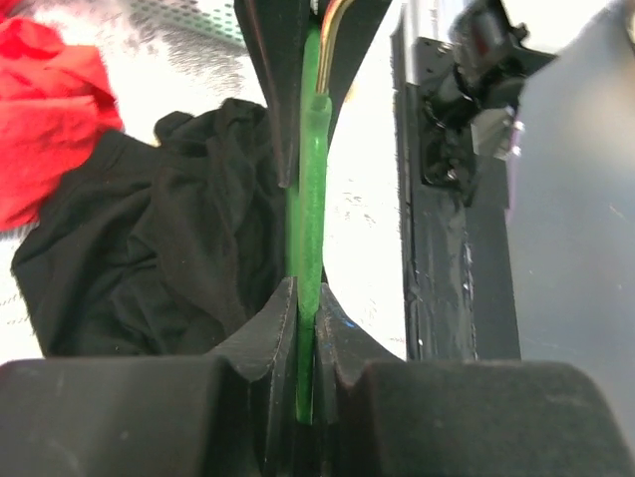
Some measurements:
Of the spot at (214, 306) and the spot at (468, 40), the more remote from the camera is the spot at (468, 40).
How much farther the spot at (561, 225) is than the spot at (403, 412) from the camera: 0.445 metres.
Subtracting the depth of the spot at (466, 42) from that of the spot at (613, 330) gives 0.093 metres.
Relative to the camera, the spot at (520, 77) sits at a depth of 0.352 metres.
